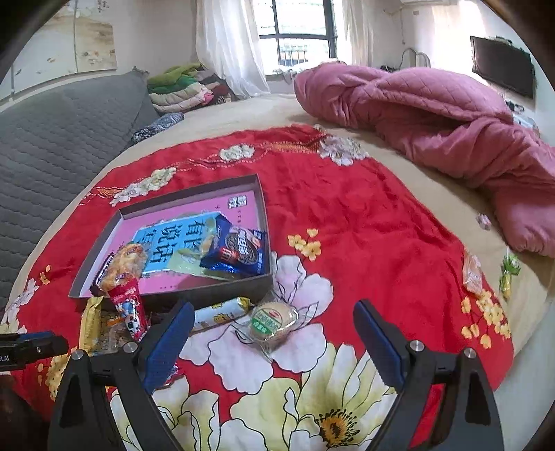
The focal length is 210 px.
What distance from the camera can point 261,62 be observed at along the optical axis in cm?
188.7

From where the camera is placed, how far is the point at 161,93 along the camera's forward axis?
133.3cm

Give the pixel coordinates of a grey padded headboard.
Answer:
(52, 146)

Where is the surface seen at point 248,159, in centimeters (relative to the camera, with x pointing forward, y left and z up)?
(47.8, 6.4, 19.9)

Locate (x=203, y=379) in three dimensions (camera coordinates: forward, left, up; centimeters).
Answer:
(15.1, 6.3, -12.0)

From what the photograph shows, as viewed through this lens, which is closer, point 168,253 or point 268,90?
point 168,253

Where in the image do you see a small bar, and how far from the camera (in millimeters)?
(219, 312), 190 millimeters

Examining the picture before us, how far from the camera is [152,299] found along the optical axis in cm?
19.2

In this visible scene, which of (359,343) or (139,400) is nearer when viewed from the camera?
(139,400)

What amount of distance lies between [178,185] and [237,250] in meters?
0.314

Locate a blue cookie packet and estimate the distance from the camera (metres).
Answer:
[239, 250], 0.216 metres

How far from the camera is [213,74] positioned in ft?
5.996

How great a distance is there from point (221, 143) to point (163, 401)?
0.646m

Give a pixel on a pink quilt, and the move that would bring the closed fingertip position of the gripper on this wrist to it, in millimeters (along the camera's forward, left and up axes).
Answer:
(434,115), offset (243, -425, 379)

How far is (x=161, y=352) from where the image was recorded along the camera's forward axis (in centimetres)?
6.9

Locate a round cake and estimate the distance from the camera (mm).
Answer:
(274, 321), 172 mm

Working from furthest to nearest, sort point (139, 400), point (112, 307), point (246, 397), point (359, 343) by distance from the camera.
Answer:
point (112, 307), point (359, 343), point (246, 397), point (139, 400)

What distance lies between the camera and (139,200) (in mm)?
425

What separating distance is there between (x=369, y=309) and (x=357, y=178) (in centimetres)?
35.2

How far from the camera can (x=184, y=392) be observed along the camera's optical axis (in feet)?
0.458

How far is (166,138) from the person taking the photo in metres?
0.852

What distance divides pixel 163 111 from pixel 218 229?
188.6 centimetres
